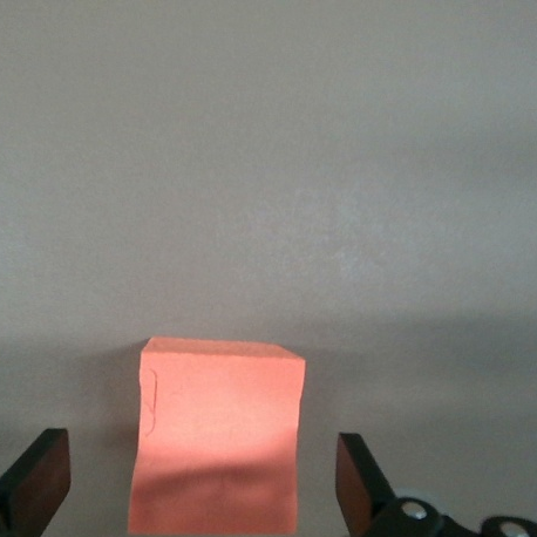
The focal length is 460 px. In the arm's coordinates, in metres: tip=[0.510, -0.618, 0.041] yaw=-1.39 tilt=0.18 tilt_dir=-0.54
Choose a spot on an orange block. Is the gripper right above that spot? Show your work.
Orange block: pixel (219, 401)
Spot straight below the gripper: (203, 458)
Gap right in the image ≈ 0.004 m
Gap up in the image ≈ 0.023 m
Image right, in the arm's axes = (cos(yaw), sin(yaw)) = (cos(-1.39), sin(-1.39)) = (0.180, -0.984)
Image up, in the arm's axes = (-sin(yaw), cos(yaw)) = (0.984, 0.180)
Move = gap right × image right + gap up × image up = 0.004 × (0.180, -0.984) + 0.023 × (0.984, 0.180) = (0.023, 0.000) m
Target = tip + move = (0.510, -0.618) + (0.023, 0.000) = (0.533, -0.618) m
Length of the move = √(0.023² + 0.000²) = 0.023 m
Lined up (within 0.02 m)? 0.023 ≥ 0.02, so no
